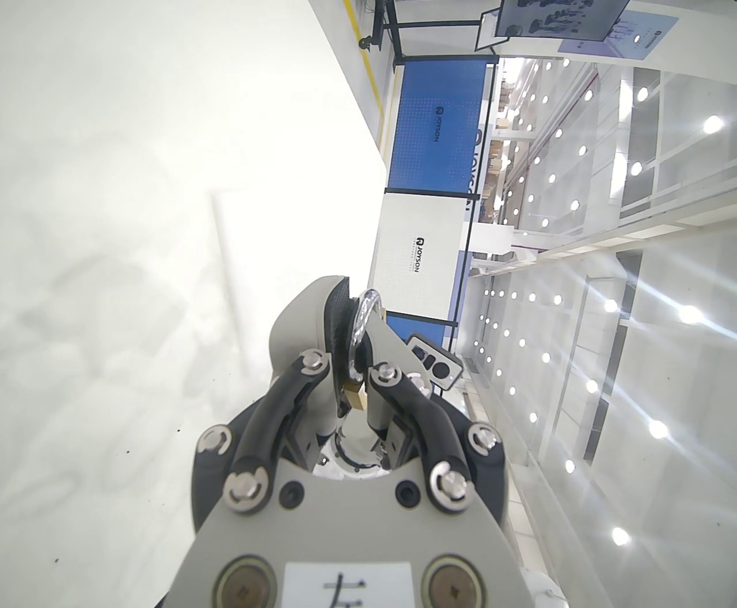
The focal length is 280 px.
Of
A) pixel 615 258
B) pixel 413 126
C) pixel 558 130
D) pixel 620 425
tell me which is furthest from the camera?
pixel 558 130

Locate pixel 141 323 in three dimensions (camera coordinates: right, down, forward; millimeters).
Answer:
(-142, 13, 175)

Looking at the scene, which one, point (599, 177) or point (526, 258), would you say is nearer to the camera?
point (599, 177)

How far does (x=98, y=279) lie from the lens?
144 millimetres

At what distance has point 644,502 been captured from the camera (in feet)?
9.188

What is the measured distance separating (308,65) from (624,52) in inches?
148.74

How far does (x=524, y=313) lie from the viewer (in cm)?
577.7

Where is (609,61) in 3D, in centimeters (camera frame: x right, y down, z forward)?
(245.7, -237.4, 235.5)

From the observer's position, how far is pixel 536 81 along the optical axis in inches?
188.33

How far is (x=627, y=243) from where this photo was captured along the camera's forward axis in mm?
3485

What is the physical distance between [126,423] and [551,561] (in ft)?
21.682

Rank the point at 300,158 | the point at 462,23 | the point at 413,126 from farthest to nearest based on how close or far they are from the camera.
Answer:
the point at 413,126
the point at 462,23
the point at 300,158

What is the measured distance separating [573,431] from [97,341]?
18.919ft

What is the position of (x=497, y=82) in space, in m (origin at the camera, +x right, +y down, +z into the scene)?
(1.502, -2.384, 2.811)

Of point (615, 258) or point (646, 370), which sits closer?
point (646, 370)

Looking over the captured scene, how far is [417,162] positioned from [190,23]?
3.330m

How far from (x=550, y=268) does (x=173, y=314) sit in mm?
6271

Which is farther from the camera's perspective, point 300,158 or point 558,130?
point 558,130

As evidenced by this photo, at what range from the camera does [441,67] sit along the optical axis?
2.865 meters

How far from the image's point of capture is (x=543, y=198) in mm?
5127

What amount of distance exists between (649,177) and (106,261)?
496.3 centimetres

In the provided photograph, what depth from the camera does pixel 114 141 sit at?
13.5 cm

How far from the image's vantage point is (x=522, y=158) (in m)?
5.589
